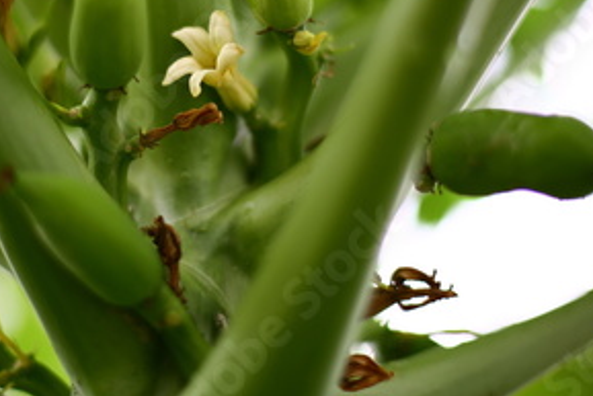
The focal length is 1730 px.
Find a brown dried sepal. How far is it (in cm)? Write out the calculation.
Pixel: (407, 292)
Edge pixels: (368, 302), (450, 288)
Size in the image = √((450 - 368)² + (302 - 288)²) = 83 px
Physical size ≈ 2.8 cm
Distance = focal length × physical size / size in the image = 1730 × 2.8 / 83 = 58.4 cm
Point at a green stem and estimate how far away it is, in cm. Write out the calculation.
Pixel: (286, 115)
Edge pixels: (269, 179), (300, 54)
Size in the image = √((300 - 269)² + (179 - 54)²) = 129 px
Physical size ≈ 4.5 cm
Distance = focal length × physical size / size in the image = 1730 × 4.5 / 129 = 60.3 cm
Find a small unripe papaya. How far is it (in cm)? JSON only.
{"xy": [516, 154], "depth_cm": 53.1}
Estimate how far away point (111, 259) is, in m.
0.495
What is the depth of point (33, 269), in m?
0.519
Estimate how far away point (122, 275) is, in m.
0.499
